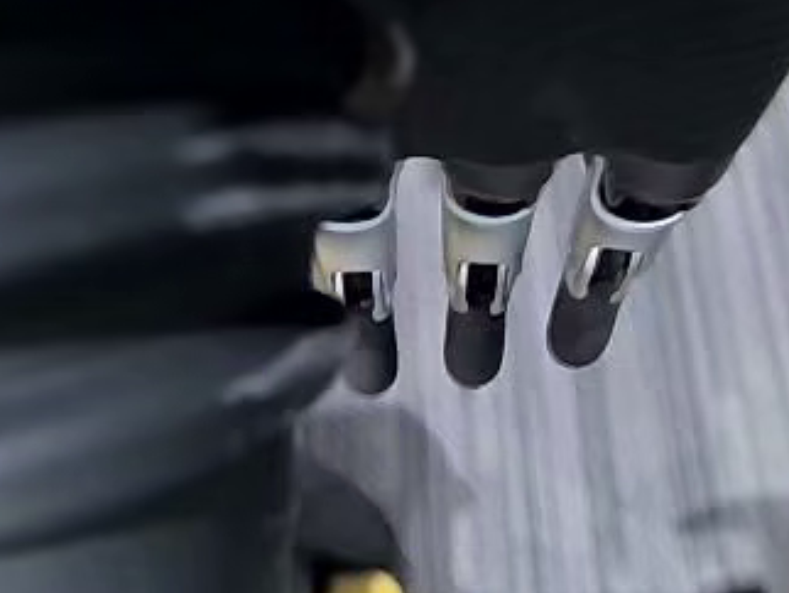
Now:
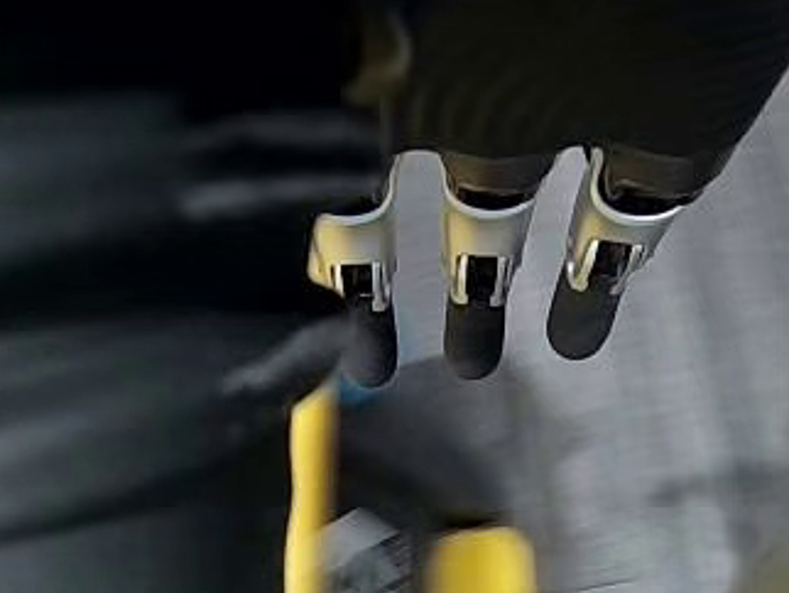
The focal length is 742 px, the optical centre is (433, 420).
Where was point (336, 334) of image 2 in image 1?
on the gripper
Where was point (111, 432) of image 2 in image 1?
on the gripper
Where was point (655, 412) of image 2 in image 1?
[539, 475]
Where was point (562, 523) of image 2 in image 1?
[449, 570]
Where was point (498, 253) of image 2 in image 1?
on the gripper
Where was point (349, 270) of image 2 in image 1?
on the gripper
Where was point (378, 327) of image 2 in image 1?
on the gripper
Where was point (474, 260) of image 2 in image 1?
on the gripper
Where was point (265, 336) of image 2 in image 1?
on the gripper
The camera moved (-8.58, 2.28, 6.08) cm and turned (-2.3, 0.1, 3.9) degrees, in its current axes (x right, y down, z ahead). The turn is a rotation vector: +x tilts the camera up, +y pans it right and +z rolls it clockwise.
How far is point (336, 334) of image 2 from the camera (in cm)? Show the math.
In image 1: it moves with the camera, so can't triangulate
Depth by eye ~ 6.0 cm
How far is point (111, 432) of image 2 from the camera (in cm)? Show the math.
In image 1: it moves with the camera, so can't triangulate
Depth by eye ~ 4.8 cm
